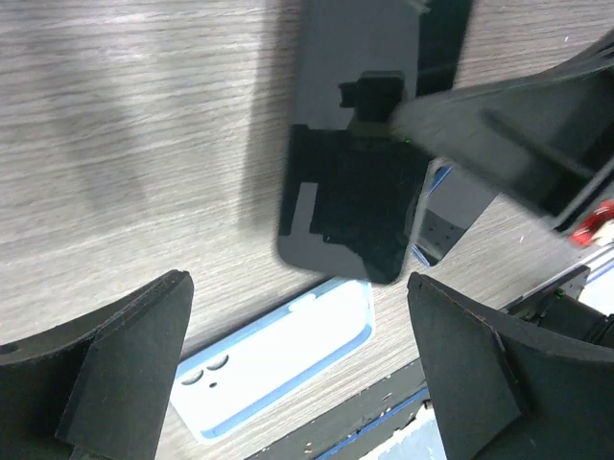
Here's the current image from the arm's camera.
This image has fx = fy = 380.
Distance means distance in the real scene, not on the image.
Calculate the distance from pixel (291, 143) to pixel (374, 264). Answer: 73 mm
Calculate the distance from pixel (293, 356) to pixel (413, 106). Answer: 197 mm
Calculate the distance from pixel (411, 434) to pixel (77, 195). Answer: 453 mm
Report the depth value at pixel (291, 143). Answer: 181 mm
